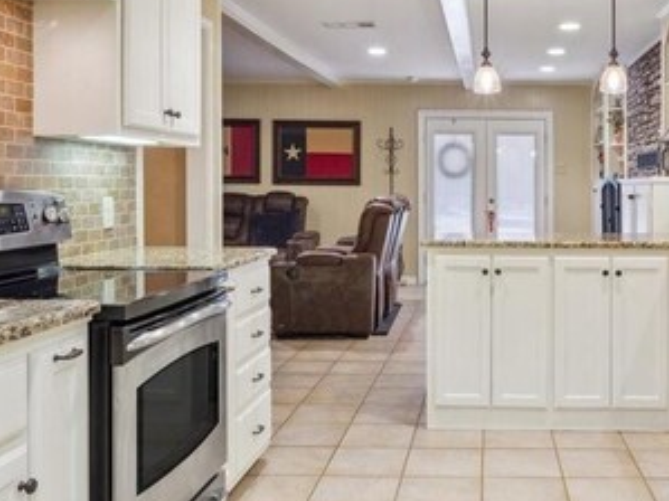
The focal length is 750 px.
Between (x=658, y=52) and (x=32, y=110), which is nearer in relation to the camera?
(x=32, y=110)

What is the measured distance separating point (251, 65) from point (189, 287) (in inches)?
247

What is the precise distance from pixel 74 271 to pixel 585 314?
222 centimetres

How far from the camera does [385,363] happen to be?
199 inches

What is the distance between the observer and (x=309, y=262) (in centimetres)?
587

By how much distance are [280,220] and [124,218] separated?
5599mm

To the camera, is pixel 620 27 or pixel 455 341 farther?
pixel 620 27

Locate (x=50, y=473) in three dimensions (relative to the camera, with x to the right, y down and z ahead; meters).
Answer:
(-0.59, 0.47, 1.79)

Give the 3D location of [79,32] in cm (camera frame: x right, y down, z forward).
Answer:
(-88, -77, 273)

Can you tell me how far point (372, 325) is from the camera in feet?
19.4

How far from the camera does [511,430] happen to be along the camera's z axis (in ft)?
11.9

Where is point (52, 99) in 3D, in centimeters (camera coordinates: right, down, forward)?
(-97, -54, 278)

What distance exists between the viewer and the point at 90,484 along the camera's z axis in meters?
1.94

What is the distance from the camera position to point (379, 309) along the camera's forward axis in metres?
6.15

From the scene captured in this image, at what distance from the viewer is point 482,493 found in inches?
116

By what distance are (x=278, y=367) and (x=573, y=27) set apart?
3365mm

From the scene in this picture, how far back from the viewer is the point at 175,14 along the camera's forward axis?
10.2 feet

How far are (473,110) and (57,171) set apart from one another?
6719 millimetres

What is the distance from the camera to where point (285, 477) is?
10.5 feet

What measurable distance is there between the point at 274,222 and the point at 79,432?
720 centimetres

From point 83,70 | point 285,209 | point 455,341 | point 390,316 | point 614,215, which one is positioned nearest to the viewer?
point 83,70

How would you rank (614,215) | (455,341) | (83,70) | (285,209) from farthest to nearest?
1. (285,209)
2. (614,215)
3. (455,341)
4. (83,70)

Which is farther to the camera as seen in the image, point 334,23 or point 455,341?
point 334,23
